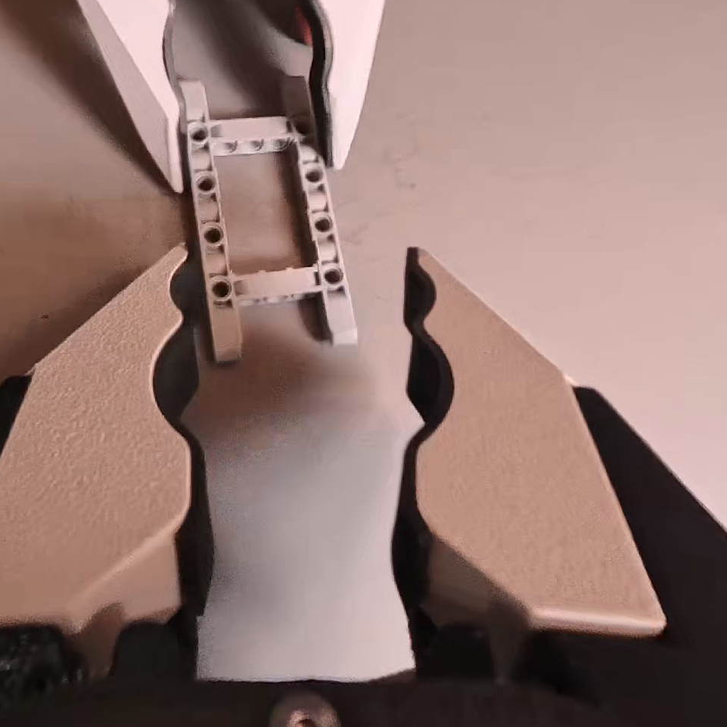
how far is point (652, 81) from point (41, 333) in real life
9 in

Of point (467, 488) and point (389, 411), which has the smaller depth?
point (467, 488)

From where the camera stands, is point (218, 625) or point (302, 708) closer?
point (302, 708)

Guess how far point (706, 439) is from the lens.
8 in

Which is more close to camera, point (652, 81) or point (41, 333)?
point (41, 333)

